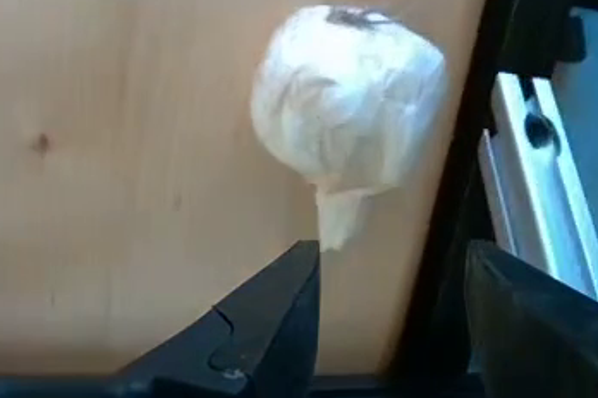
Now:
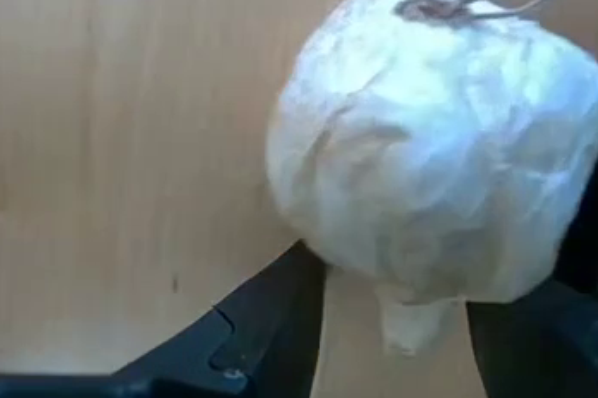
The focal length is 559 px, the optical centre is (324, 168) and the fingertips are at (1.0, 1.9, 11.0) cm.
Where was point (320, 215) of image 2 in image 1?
[285, 134]
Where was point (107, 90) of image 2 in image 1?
[137, 68]
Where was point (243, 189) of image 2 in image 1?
[226, 134]
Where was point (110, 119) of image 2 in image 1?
[139, 88]
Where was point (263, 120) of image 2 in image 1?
[241, 88]
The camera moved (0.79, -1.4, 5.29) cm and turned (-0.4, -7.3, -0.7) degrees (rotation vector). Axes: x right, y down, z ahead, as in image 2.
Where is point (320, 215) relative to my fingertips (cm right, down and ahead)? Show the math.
Match in image 1: (285, 134)
Lens distortion: small
Corrected for the turn = (285, 134) rotated by (0.4, 7.3, 0.7) degrees = (357, 130)
Parallax in y = 130 - 215 = -85 px
Pixels from centre = 130 - 168 = -38 px
Depth = (focal length · move down - pixels from centre · move ahead) / parallax = (559 · (-1.4) - (-38) · 5.29) / (-85) = (-782.6 - (-201.02)) / (-85) = -581.58 / (-85) = 6.8 cm
Right of the camera = (x - centre x) · depth / focal length = (320 - 324) · 6.8 / 559 = 0.0 cm
Down from the camera = (y - centre y) · depth / focal length = (215 - 168) · 6.8 / 559 = 0.6 cm
Offset = (right, down, depth) - fingertips = (0.0, 0.6, 6.8) - (1.0, 1.9, 11.0) = (-1.0, -1.3, -4.2) cm
Would the fingertips close on that exact spot? no
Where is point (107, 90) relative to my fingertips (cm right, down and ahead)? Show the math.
Match in image 1: (137, 68)
Lens distortion: small
Corrected for the turn = (137, 68) rotated by (0.4, 7.3, 0.7) degrees = (214, 66)
Parallax in x = 214 - 107 = 107 px
Pixels from centre = 214 - 324 = -110 px
Depth = (focal length · move right - pixels from centre · move ahead) / parallax = (559 · 0.79 - (-110) · 5.29) / 107 = (441.61 - (-581.9)) / 107 = 1023.51 / 107 = 9.6 cm
Right of the camera = (x - centre x) · depth / focal length = (107 - 324) · 9.6 / 559 = -3.7 cm
Down from the camera = (y - centre y) · depth / focal length = (90 - 168) · 9.6 / 559 = -1.3 cm
Offset = (right, down, depth) - fingertips = (-3.7, -1.3, 9.6) - (1.0, 1.9, 11.0) = (-4.7, -3.2, -1.4) cm
Would the fingertips close on that exact spot? no
